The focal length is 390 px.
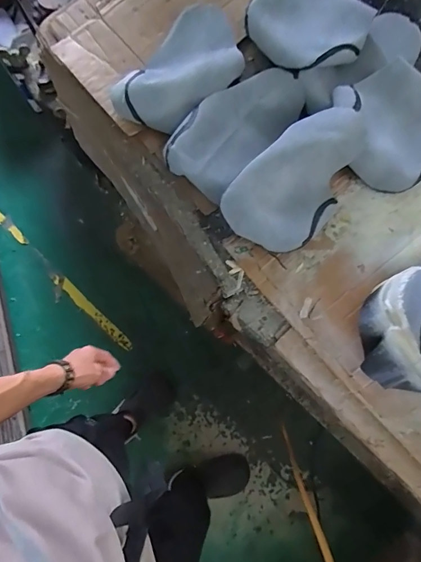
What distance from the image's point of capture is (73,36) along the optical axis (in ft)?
2.518

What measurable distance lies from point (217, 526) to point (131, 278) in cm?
90.8

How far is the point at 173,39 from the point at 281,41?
0.676ft

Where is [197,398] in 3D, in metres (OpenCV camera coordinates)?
(-0.045, 0.423, 1.383)

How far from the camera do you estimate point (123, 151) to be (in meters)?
0.755

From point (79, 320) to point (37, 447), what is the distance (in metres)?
1.035

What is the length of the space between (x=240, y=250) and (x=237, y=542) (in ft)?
3.637

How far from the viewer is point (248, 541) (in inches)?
51.04

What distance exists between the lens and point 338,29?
74.3 cm

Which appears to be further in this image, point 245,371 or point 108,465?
point 245,371

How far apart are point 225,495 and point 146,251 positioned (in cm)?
92.0

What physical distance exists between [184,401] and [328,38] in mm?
1145

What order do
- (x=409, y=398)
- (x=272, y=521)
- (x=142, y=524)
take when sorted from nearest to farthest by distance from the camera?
(x=142, y=524)
(x=409, y=398)
(x=272, y=521)

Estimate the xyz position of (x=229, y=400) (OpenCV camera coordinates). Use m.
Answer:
(0.067, 0.427, 1.378)

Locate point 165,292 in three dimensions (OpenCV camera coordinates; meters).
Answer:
(-0.168, 0.043, 1.427)

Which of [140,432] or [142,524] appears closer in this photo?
[142,524]

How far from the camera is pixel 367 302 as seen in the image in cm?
63.5

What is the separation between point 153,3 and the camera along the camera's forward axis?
77.6cm

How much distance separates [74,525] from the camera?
0.386 m

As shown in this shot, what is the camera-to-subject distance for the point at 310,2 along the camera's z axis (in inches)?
28.67

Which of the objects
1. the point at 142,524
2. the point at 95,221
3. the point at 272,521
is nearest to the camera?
the point at 142,524

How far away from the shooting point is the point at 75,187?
61.60 inches
